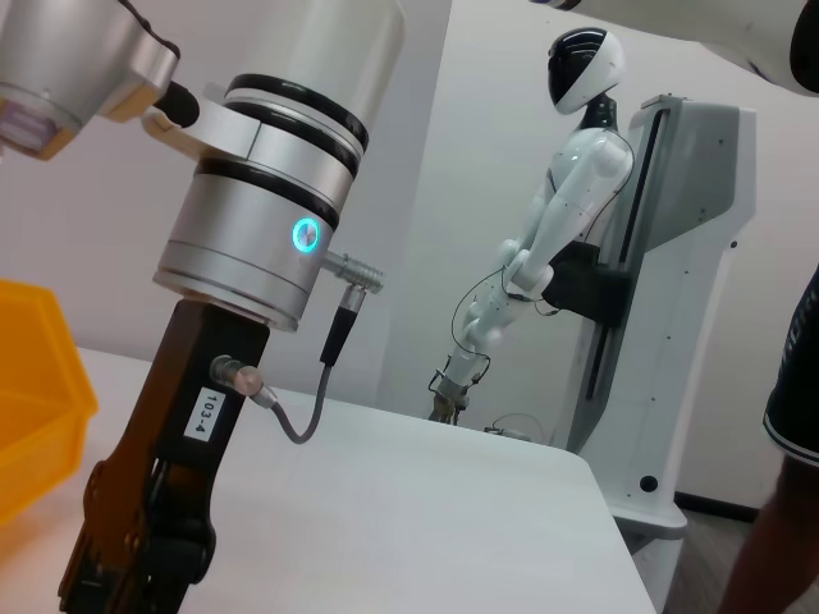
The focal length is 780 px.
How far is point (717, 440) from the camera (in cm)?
292.0
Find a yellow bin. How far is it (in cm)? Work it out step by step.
Position in the image: (46, 395)
Opposite edges: (47, 291), (47, 490)
Span in the image = 490 - 291 = 199 px
True span: about 10.7 cm
Depth = focal length * true span / span in the image = 780 * 10.7 / 199 = 41.9 cm
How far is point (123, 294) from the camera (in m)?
0.781
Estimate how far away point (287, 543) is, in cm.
45.6
